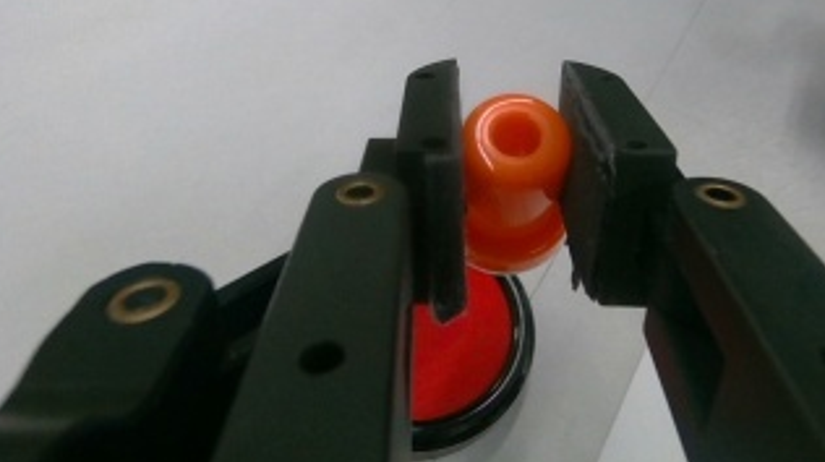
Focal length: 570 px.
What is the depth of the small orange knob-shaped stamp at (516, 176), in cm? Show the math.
Real size ~ 3.2 cm
Edges: (516, 95), (516, 270)
Apparent size = 270 - 95 = 175 px
Distance from the camera = focal length * real size / apparent size = 570 * 3.2 / 175 = 10.4 cm
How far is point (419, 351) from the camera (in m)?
0.15
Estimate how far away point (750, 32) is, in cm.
31.0
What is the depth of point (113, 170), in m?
0.19
